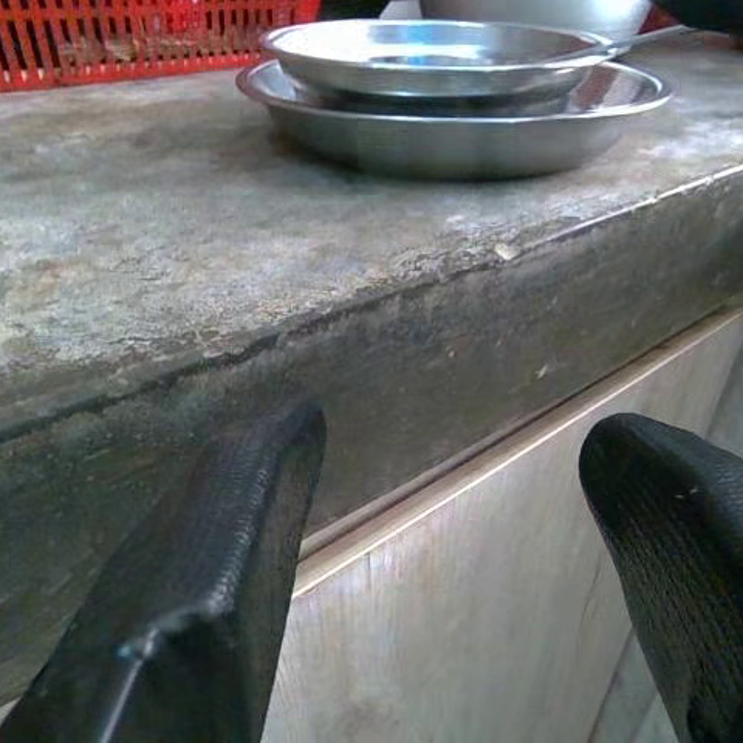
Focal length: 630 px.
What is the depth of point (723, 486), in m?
0.07
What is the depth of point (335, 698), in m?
0.25
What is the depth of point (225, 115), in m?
0.34
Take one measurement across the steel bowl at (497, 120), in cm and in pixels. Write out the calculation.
Real size ≈ 14.3 cm
Edges: (274, 120), (633, 120)
Size in pixels = 633 - 274 = 359 px
